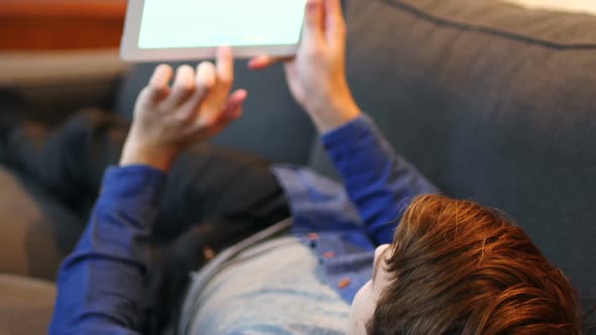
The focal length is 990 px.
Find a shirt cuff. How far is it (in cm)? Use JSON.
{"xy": [133, 183], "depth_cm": 132.8}
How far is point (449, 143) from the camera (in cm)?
131.0
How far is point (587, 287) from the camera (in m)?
1.13
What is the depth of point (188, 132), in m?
1.35
